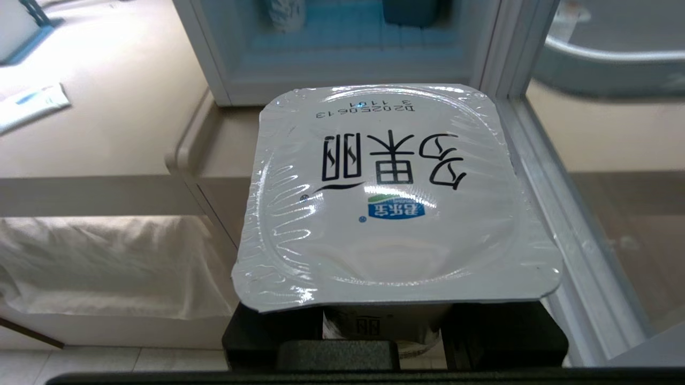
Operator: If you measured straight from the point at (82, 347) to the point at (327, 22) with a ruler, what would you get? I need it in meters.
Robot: About 1.356 meters apart.
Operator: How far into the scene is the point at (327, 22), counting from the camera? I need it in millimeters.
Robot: I'd estimate 542 millimeters.
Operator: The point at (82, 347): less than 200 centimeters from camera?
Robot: Yes
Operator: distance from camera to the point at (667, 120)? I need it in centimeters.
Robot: The point at (667, 120) sits about 43.1 centimeters away.
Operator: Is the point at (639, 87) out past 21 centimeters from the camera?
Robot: Yes
